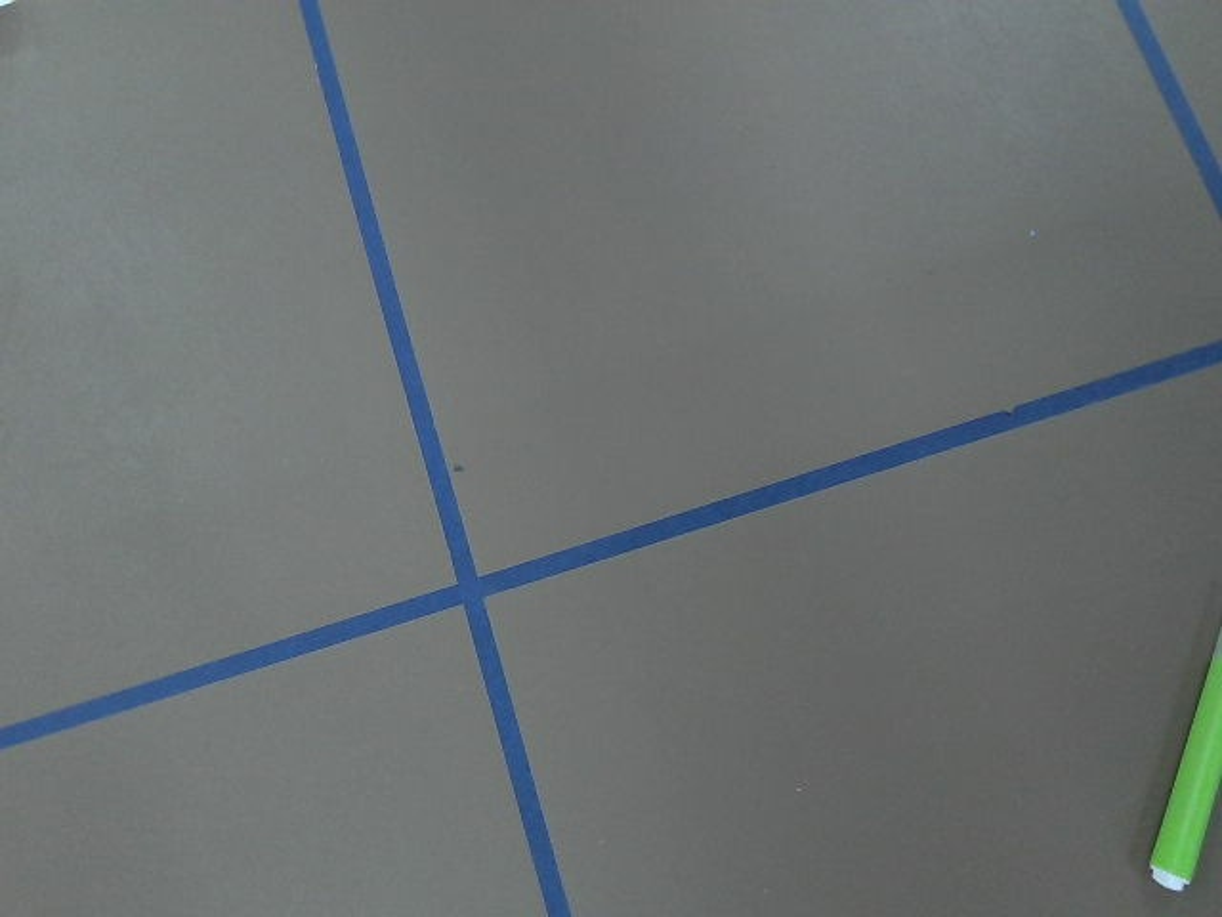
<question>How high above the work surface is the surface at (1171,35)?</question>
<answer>0.0 cm.</answer>
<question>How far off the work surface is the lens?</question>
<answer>42.4 cm.</answer>
